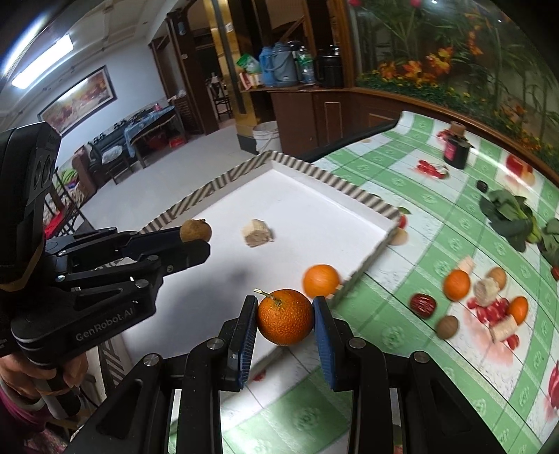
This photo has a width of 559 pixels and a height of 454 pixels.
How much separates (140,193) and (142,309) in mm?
2777

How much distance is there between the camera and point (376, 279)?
19.9 cm

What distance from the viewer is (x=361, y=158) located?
1.157 feet

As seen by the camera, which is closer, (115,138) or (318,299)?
(318,299)

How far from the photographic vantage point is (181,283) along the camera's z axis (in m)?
0.224

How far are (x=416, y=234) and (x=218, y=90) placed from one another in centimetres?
456.2

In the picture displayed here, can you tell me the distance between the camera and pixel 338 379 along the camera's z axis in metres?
0.064

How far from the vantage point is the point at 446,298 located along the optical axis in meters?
0.167

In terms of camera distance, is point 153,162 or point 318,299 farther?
point 153,162

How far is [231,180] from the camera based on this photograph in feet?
0.980

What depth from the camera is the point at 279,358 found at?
0.164 m

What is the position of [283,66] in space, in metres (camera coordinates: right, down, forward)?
(0.013, -1.229, 1.071)

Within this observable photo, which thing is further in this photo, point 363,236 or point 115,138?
point 115,138

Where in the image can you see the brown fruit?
(196, 231)

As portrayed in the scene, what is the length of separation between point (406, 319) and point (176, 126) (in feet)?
13.069

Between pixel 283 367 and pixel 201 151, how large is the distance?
3062 millimetres

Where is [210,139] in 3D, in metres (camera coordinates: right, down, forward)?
(-1.092, -1.676, 2.883)

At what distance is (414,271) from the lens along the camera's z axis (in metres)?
0.195
